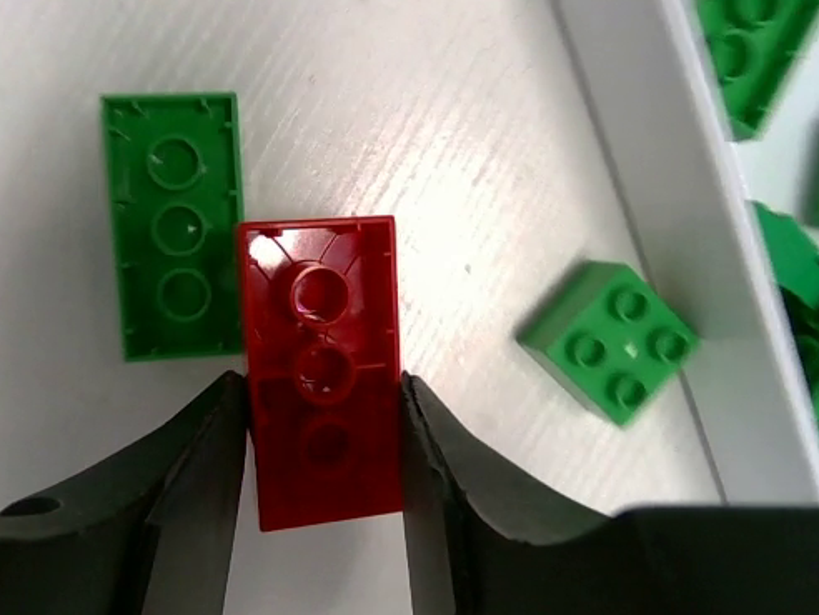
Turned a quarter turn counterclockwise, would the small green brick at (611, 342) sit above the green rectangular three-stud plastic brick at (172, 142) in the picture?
yes

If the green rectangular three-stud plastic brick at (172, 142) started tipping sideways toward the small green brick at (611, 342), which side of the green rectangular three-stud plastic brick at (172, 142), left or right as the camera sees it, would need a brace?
right

